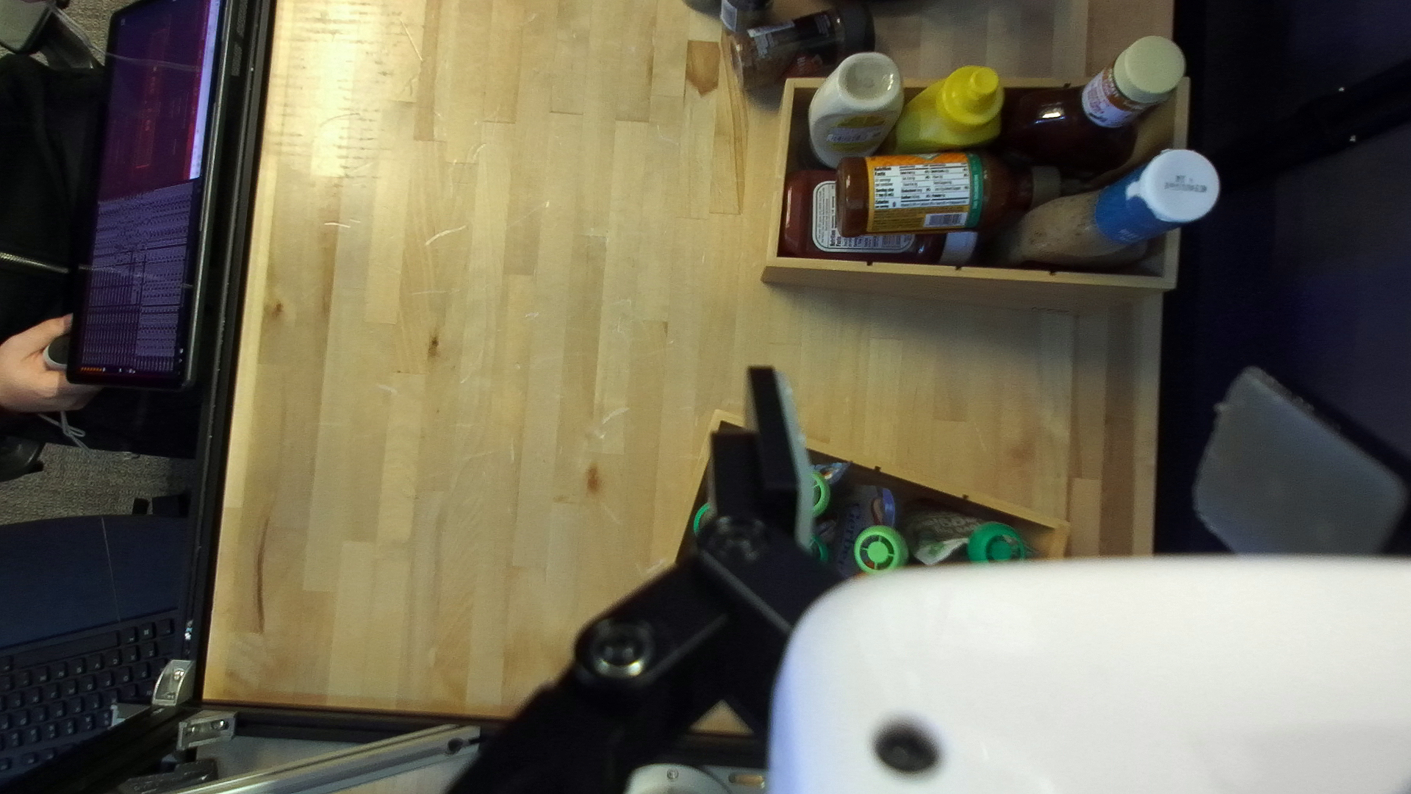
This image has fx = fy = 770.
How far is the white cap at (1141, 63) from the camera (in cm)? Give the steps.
True span: about 3.4 cm
Endpoints: (1123, 51), (1175, 86)
Apparent span = sqrt((1175 - 1123)^2 + (86 - 51)^2) = 63 px
Distance = focal length * true span / apparent span = 770 * 3.4 / 63 = 41.6 cm
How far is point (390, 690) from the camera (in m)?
0.627
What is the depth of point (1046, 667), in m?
0.077
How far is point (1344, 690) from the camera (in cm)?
7.0
